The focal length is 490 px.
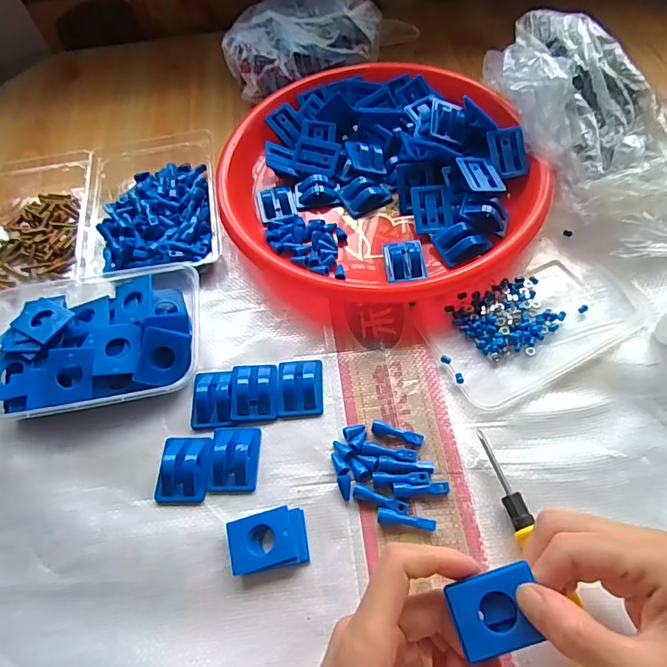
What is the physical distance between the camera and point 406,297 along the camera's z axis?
1.355 feet

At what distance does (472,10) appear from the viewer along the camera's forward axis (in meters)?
0.64

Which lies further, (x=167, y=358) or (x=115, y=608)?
(x=167, y=358)

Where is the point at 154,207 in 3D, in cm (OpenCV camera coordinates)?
(-16.6, -11.8, 46.3)

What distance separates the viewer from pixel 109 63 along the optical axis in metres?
0.65

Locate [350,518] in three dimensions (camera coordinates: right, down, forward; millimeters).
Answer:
(12, 122, 331)

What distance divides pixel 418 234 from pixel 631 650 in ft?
1.07

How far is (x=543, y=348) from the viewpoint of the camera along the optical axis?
0.38 meters

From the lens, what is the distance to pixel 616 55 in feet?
1.48

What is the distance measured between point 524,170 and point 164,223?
0.33 meters

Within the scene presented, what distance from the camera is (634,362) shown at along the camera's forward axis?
368 millimetres

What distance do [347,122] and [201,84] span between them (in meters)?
0.21

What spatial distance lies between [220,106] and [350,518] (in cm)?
47.8

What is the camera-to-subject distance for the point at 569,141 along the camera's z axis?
15.91 inches

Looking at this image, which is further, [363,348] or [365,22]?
[365,22]

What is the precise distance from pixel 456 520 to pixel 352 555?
7.1 cm

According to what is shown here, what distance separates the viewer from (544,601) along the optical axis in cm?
22.6

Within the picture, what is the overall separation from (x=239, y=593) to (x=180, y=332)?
0.18 meters

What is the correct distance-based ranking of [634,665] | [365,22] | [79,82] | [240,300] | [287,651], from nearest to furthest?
[634,665]
[287,651]
[240,300]
[365,22]
[79,82]

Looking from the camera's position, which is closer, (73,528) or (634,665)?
(634,665)

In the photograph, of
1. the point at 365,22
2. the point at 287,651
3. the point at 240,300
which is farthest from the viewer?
the point at 365,22

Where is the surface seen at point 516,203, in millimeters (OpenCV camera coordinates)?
(165, -118, 438)

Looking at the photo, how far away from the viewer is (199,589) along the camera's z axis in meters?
0.32
